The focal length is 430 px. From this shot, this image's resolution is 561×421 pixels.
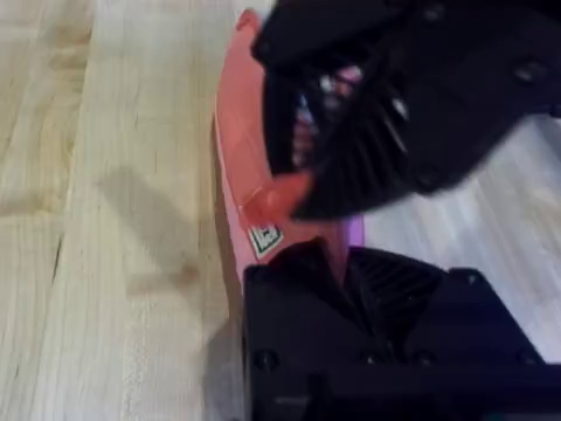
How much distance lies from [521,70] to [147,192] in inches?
9.64

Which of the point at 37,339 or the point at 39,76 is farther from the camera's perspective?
the point at 39,76

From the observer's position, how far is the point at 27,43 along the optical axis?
357 millimetres

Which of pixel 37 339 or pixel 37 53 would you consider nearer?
pixel 37 339

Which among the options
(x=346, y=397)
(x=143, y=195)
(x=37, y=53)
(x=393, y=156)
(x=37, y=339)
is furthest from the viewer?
(x=37, y=53)

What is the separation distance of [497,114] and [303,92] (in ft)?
0.225

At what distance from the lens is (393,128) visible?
13.7cm

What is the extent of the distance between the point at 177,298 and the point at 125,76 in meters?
0.206

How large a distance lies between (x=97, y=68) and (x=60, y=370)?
0.820 feet

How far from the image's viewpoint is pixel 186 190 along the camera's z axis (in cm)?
30.8

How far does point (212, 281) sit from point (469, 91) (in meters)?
0.198

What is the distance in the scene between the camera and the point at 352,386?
0.106 metres

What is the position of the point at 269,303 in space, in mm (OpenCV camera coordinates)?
(-4, 32, 145)

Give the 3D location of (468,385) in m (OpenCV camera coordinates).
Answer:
(0.045, 0.042, 0.107)

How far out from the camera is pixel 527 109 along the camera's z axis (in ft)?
0.376

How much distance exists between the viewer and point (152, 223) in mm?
289

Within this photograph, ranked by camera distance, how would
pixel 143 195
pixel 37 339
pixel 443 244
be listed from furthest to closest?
pixel 443 244 → pixel 143 195 → pixel 37 339

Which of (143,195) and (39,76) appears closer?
(143,195)

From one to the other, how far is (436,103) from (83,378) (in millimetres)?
225

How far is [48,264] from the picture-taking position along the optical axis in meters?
0.260

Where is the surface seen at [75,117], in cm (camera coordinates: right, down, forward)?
(-16.3, -7.4, 32.5)

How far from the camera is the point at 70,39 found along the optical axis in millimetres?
370

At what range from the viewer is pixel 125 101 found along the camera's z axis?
34.3 cm
